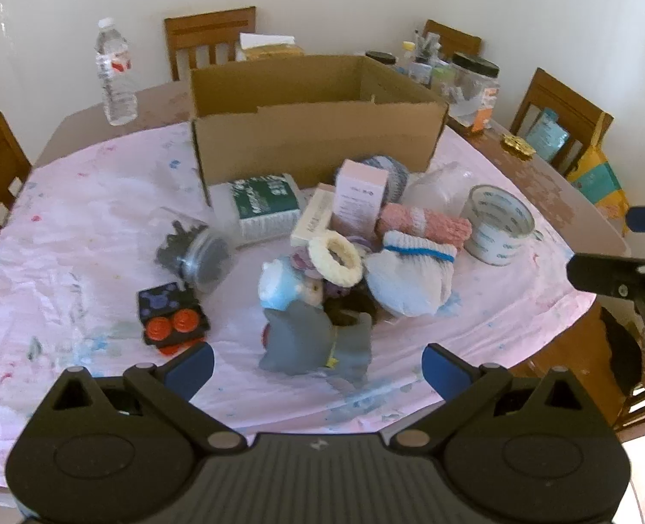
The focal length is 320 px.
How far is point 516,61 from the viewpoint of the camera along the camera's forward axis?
0.936m

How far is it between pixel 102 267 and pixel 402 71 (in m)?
0.748

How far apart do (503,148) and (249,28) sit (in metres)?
1.122

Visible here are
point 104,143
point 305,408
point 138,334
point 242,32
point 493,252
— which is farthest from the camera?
point 242,32

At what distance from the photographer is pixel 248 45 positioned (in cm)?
56.7

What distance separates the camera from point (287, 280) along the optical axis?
0.716 feet

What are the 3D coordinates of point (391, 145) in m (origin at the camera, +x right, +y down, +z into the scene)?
(0.079, -0.133, 0.344)

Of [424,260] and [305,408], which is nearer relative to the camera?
[305,408]

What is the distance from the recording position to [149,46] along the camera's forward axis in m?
0.958

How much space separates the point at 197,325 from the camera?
0.684 feet

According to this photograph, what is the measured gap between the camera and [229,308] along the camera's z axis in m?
0.248

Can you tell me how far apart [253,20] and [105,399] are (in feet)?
4.682

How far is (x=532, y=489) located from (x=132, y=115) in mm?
677

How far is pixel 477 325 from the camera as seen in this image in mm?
253

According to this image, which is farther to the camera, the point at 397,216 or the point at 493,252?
the point at 493,252

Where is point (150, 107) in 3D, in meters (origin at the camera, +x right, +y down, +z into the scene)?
(-0.342, -0.311, 0.520)

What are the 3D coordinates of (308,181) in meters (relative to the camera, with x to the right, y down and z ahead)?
(-0.015, -0.089, 0.345)

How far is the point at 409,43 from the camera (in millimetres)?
686

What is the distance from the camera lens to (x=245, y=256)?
28.3cm

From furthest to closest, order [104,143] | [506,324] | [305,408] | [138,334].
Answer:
[104,143]
[506,324]
[138,334]
[305,408]

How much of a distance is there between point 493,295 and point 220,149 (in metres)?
0.293

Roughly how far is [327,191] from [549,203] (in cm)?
37.1

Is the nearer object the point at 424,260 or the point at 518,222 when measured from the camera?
the point at 424,260
